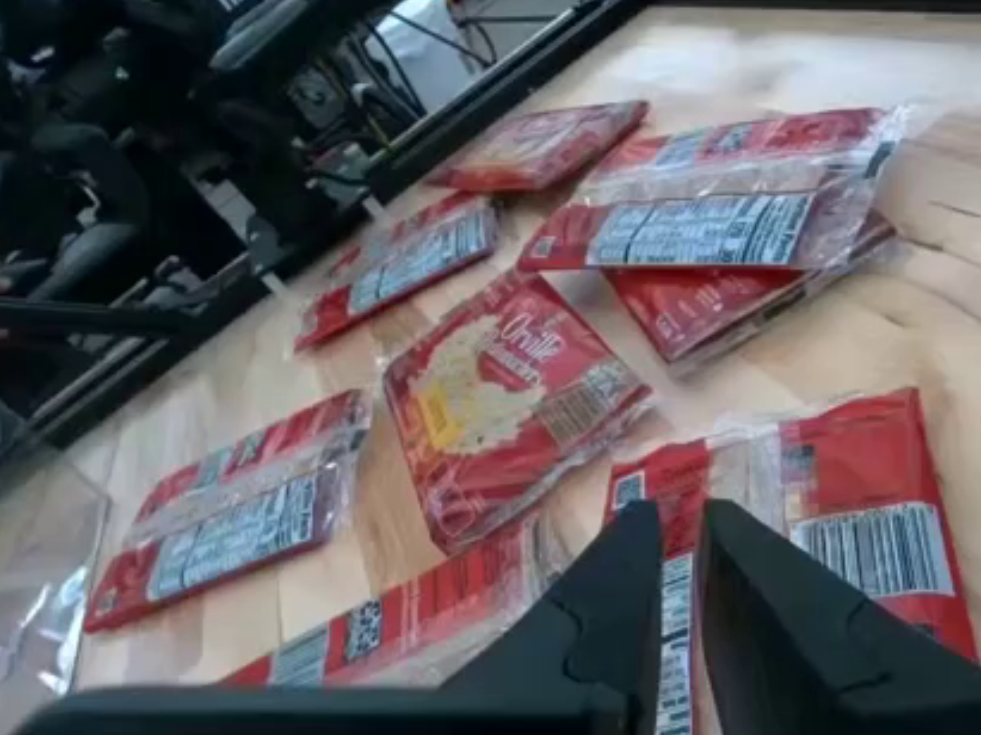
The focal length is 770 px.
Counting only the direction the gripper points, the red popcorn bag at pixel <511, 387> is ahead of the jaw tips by 22 cm.
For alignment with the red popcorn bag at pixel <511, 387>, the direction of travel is left.
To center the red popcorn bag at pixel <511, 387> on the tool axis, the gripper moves 5 cm to the left and 6 cm down.
